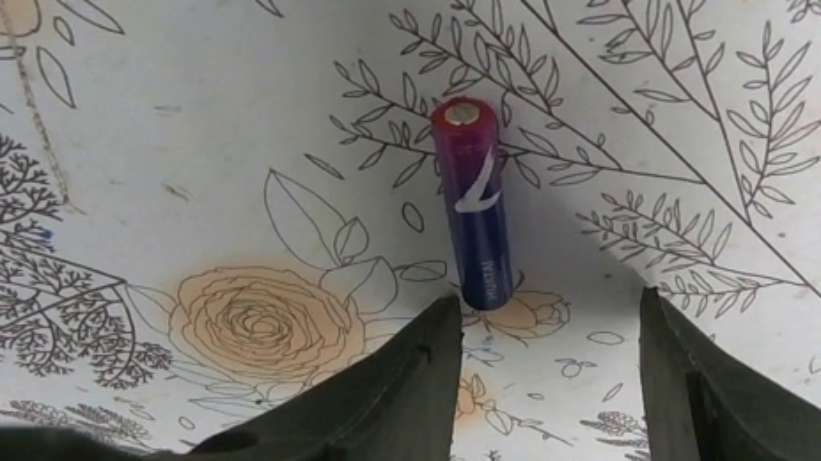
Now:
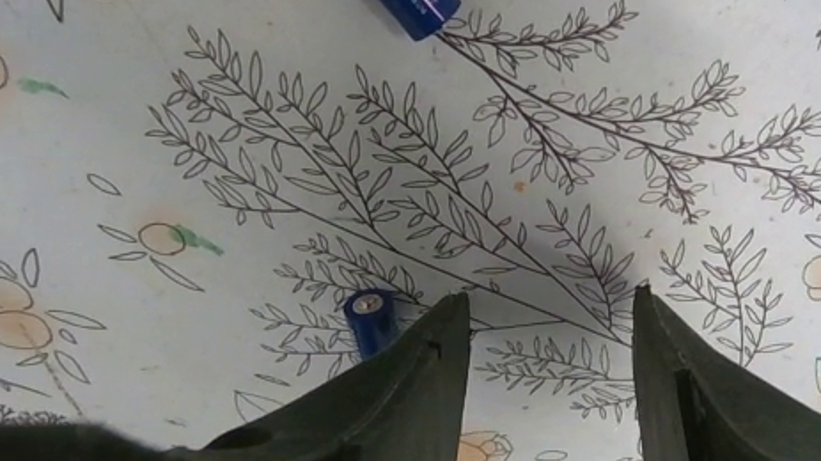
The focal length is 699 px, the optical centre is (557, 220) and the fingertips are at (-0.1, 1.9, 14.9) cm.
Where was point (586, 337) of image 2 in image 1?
[716, 209]
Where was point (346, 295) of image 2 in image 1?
[466, 78]
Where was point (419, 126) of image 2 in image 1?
out of view
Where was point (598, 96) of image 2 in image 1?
out of view
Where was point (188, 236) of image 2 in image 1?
out of view
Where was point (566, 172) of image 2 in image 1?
out of view
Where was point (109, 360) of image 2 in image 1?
[112, 82]
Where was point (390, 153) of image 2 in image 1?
out of view
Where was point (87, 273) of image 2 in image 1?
out of view
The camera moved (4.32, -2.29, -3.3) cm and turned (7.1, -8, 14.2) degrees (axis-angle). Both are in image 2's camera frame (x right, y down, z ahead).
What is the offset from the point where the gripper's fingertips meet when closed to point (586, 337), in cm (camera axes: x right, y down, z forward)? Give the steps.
Same point in image 1: (716, 209)
Lens distortion: small
Without the rotation = (716, 209) rotated by (-7.1, 8, -14.2) degrees = (825, 244)
Shift in x = 825 - 586 = 239 px
Pixels from centre = 825 - 557 = 268 px
Depth = (focal length × move right - pixels from centre × move ahead) / shift = (699 × 4.32 - 268 × (-3.3)) / 239 = (3019.68 - (-884.4)) / 239 = 3904.08 / 239 = 16.3 cm
Right of the camera = (x - centre x) × depth / focal length = (586 - 557) × 16.3 / 699 = 0.7 cm
Down from the camera = (y - centre y) × depth / focal length = (337 - 220) × 16.3 / 699 = 2.7 cm
From the fingertips = (right, down, depth) - fingertips = (0.7, 2.7, 16.3) - (-0.1, 1.9, 14.9) = (0.8, 0.8, 1.4) cm
Between the fingers? maybe
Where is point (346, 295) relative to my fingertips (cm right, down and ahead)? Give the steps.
Same point in image 1: (466, 78)
Lens distortion: small
Without the rotation = (466, 78) rotated by (-7.1, 8, -14.2) degrees = (543, 181)
Shift in x = 543 - 346 = 197 px
Pixels from centre = 543 - 557 = -14 px
Depth = (focal length × move right - pixels from centre × move ahead) / shift = (699 × 4.32 - (-14) × (-3.3)) / 197 = (3019.68 - 46.2) / 197 = 2973.48 / 197 = 15.1 cm
Right of the camera = (x - centre x) × depth / focal length = (346 - 557) × 15.1 / 699 = -4.6 cm
Down from the camera = (y - centre y) × depth / focal length = (295 - 220) × 15.1 / 699 = 1.6 cm
From the fingertips = (right, down, depth) - fingertips = (-4.6, 1.6, 15.1) - (-0.1, 1.9, 14.9) = (-4.5, -0.3, 0.2) cm
Between the fingers? maybe
